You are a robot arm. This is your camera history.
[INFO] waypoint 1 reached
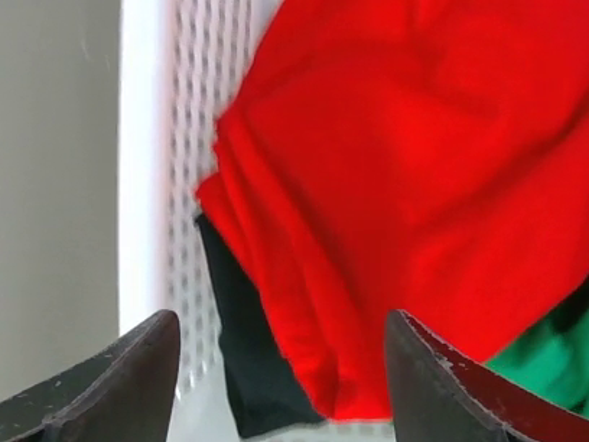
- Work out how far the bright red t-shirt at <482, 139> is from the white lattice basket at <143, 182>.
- Around 0.119 m.
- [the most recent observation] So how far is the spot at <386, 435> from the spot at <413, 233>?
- Around 0.102 m.
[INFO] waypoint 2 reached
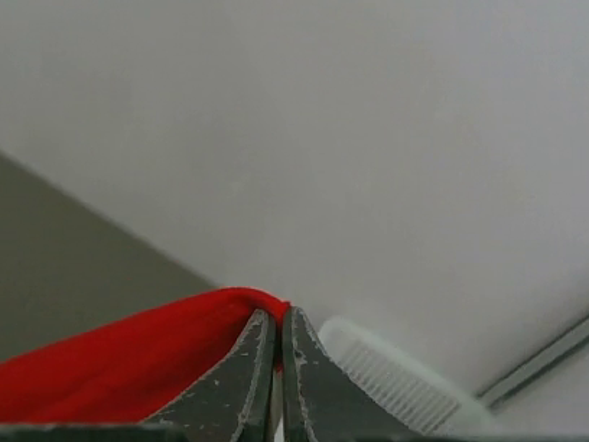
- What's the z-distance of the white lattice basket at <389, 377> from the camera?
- Around 0.732 m.
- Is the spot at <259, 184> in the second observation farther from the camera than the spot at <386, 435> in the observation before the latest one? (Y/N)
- Y.
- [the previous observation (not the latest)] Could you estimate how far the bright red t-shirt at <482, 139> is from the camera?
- Around 0.204 m.
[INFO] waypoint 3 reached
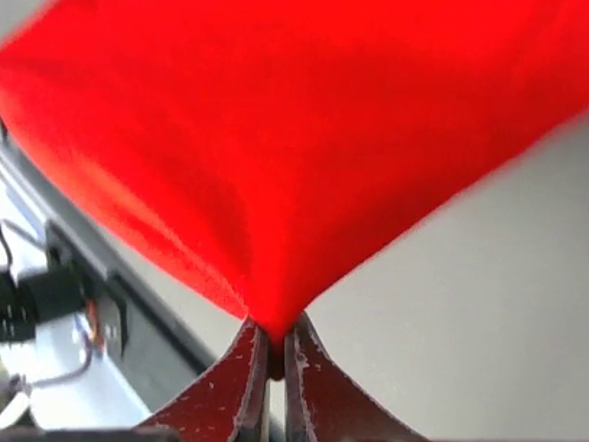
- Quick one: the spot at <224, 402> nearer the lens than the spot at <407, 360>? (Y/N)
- Y.
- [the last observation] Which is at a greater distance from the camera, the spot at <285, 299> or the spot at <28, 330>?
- The spot at <28, 330>.
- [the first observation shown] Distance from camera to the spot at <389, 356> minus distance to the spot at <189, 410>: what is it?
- Around -0.074 m.
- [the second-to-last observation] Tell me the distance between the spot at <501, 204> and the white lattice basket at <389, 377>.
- Around 0.274 m.
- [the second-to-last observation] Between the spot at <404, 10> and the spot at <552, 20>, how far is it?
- Around 0.130 m.
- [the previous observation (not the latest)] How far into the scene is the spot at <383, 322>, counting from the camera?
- Around 0.744 m.
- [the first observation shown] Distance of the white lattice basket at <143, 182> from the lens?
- Around 0.178 m.
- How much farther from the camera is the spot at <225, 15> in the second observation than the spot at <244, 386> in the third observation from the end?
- 0.378 m.
